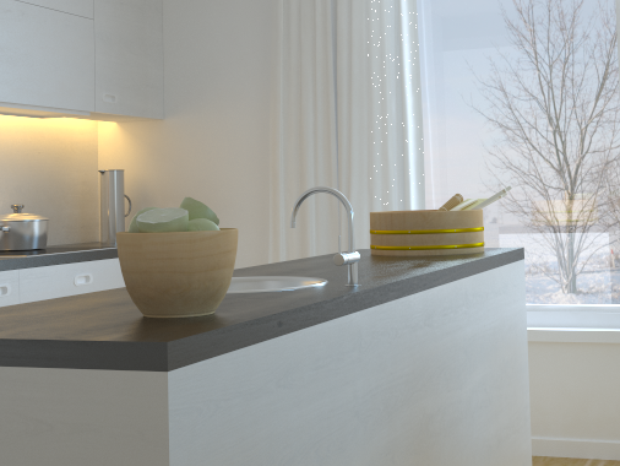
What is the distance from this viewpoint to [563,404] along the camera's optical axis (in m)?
4.72

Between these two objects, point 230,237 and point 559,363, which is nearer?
point 230,237

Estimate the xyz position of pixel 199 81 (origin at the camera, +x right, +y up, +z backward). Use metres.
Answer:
(-0.55, 0.75, -5.34)

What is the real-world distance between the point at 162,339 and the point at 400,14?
11.6 feet

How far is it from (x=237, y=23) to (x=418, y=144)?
1.11 m

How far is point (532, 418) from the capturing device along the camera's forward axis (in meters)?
4.77

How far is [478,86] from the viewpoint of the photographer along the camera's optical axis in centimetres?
489

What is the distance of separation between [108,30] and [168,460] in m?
3.74

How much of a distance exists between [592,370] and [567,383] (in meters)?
0.12

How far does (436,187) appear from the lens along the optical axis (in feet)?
16.4

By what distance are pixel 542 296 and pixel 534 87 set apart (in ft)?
3.05

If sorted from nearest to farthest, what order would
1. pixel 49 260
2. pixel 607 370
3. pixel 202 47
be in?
pixel 49 260
pixel 607 370
pixel 202 47

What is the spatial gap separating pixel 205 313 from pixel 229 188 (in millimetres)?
3483

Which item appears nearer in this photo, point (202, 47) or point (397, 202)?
point (397, 202)

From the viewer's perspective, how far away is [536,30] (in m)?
4.77

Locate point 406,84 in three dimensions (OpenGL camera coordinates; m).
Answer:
(0.43, 0.67, -4.85)

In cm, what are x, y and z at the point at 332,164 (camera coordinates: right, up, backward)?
(10, 31, -498)

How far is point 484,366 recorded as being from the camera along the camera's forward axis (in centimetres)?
316

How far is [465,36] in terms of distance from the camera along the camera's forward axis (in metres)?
4.90

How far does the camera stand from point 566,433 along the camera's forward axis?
471 centimetres

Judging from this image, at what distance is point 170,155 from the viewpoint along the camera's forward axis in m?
5.42

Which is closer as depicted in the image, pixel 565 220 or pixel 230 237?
pixel 230 237

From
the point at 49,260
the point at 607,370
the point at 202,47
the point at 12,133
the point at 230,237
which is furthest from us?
the point at 202,47
